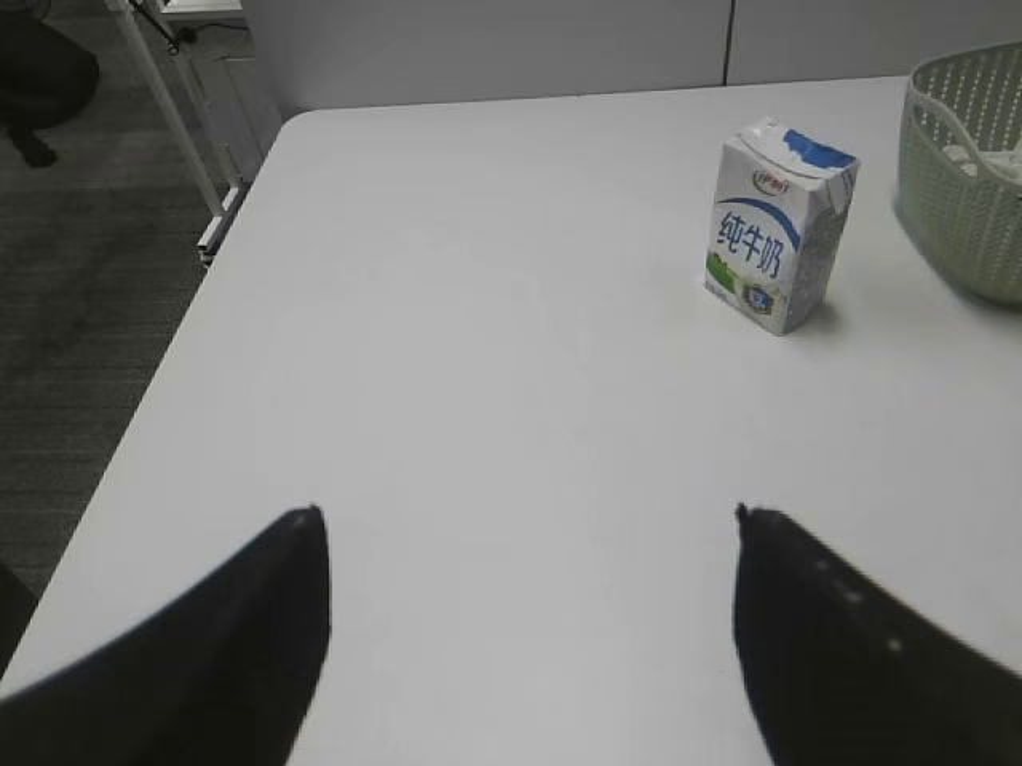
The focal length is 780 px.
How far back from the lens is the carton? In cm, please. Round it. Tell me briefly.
Maybe 40 centimeters.

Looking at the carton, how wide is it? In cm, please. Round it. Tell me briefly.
Maybe 7 centimeters.

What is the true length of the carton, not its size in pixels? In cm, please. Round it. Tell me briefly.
Roughly 11 centimeters.

